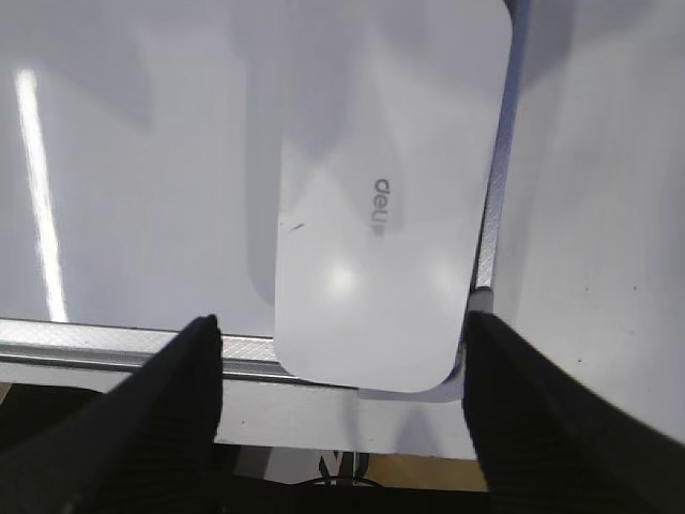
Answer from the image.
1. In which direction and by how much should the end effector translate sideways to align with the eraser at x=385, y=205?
Something like 1.5 cm to the right.
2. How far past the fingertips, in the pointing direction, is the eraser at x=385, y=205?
Around 4.5 cm to go.
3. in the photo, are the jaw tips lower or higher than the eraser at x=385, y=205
In the photo, the jaw tips appear lower than the eraser at x=385, y=205.
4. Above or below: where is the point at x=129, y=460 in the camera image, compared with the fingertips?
The point at x=129, y=460 appears below the fingertips in the camera image.
